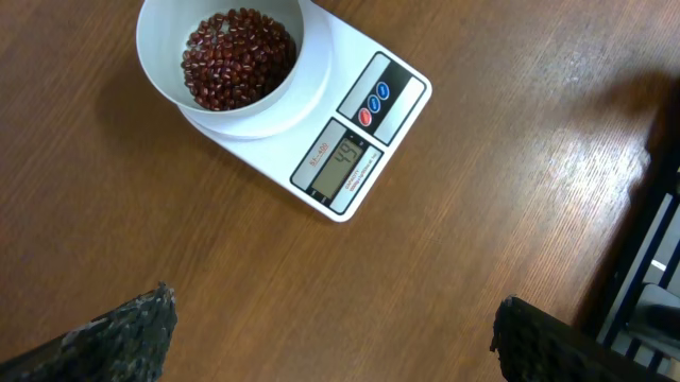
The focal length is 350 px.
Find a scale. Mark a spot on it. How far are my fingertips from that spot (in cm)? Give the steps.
Where the fingertips would meet: pixel (337, 313), depth ≈ 9.5 cm
Scale: pixel (338, 121), depth ≈ 30.1 cm
Forward = object depth - fingertip depth = 30.1 - 9.5 = 20.6 cm
Right of the fingertips ≈ -0.1 cm
Down from the fingertips ≈ -9.5 cm
Straight-line distance = √(forward² + right² + down²) = √(20.6² + (-0.1)² + (-9.5)²) = 22.7 cm
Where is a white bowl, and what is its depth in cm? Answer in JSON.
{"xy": [171, 17], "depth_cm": 26.2}
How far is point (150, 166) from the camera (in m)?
0.319
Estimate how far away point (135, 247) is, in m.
0.311
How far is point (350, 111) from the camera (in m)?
0.303
